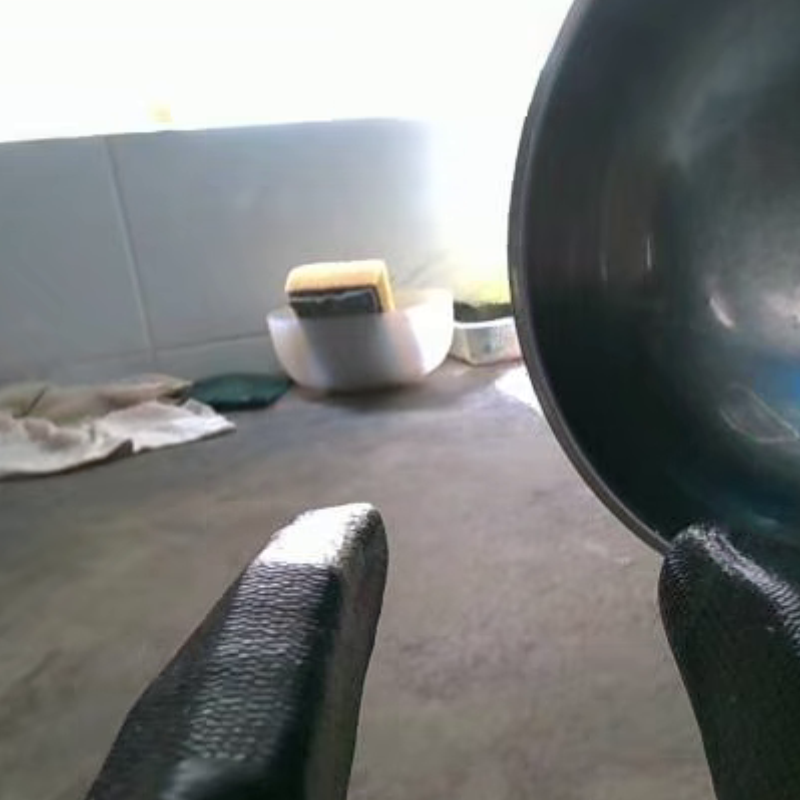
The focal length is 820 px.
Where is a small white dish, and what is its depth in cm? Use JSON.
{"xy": [357, 343], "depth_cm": 57.3}
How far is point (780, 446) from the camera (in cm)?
18.6
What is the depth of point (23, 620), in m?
0.31
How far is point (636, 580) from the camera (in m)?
0.29
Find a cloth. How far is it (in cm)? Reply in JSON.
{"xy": [25, 428], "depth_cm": 55.6}
